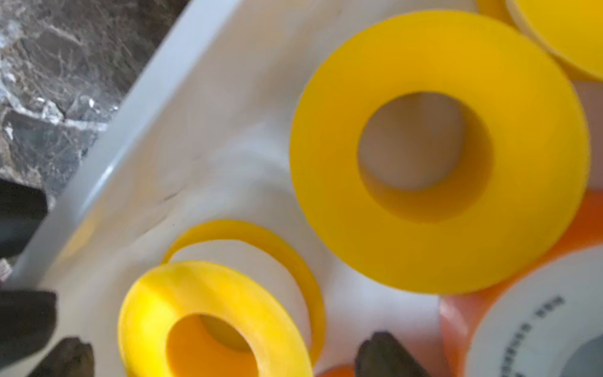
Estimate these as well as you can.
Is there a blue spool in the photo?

No, there is no blue spool in view.

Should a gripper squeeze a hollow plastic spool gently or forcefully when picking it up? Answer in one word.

Gently

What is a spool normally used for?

Holding wound tape or thread

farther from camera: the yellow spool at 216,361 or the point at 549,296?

the yellow spool at 216,361

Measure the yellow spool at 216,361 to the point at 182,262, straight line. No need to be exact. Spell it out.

thirty-three millimetres

